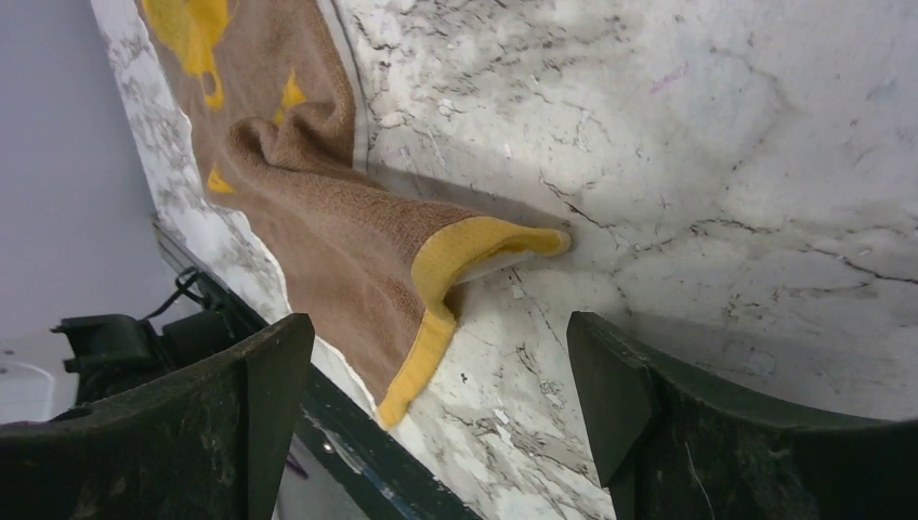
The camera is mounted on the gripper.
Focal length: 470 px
Verify: TCP axis passes within 5 cm of the brown towel at (374, 249). yes
Along the gripper's pointing direction, would the brown towel at (374, 249) lie beyond a 1 cm advance? yes
